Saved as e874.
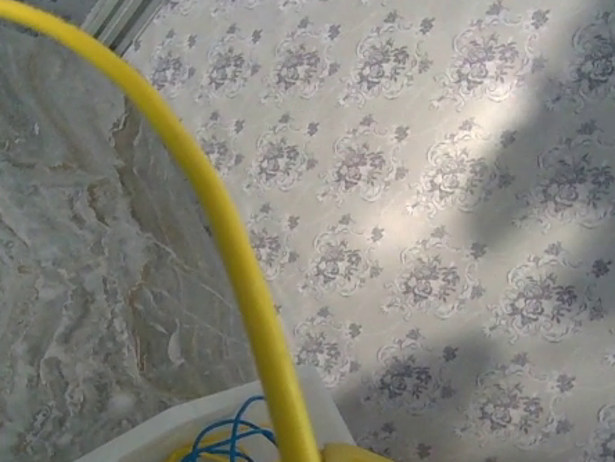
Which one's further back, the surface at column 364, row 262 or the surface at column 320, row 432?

The surface at column 364, row 262.

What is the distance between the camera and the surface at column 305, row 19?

~51.0 centimetres.

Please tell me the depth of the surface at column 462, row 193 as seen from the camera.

~42.8 centimetres.

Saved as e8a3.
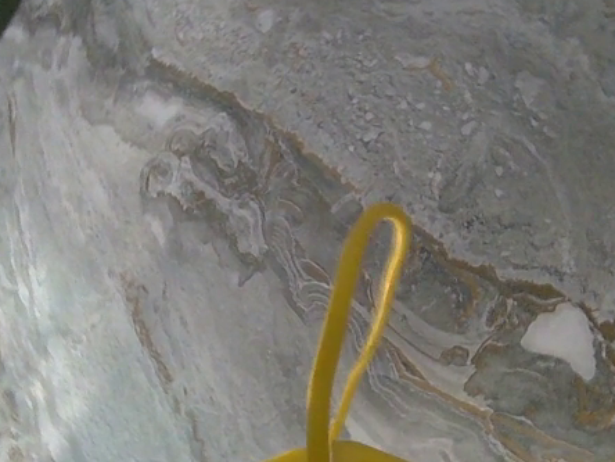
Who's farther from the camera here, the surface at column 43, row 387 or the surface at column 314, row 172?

The surface at column 43, row 387.

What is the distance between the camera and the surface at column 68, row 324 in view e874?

~36.5 centimetres.

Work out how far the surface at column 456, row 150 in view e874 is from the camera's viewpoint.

~43.2 centimetres.

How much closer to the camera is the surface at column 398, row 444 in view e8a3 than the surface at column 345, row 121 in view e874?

30.4 centimetres.

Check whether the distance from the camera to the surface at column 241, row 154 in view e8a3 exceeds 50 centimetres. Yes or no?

No.

